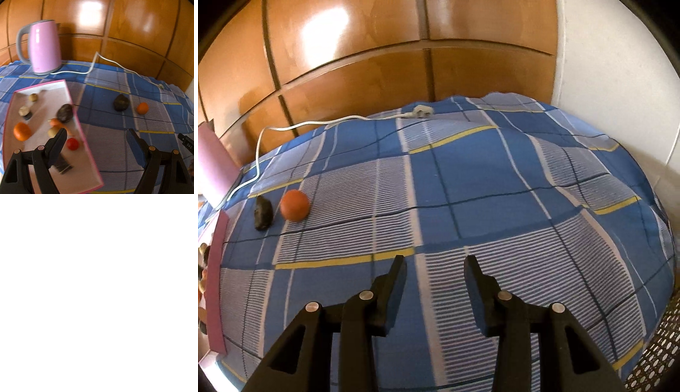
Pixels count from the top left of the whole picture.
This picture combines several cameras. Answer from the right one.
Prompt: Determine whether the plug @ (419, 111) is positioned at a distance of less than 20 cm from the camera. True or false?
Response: False

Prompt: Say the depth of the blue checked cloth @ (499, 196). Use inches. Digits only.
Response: 7

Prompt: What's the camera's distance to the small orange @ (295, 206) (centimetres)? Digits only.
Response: 17

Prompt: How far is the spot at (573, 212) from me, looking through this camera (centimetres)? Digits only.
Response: 16

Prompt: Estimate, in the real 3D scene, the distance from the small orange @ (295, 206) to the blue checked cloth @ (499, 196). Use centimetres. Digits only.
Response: 23

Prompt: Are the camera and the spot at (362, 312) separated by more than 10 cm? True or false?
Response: False

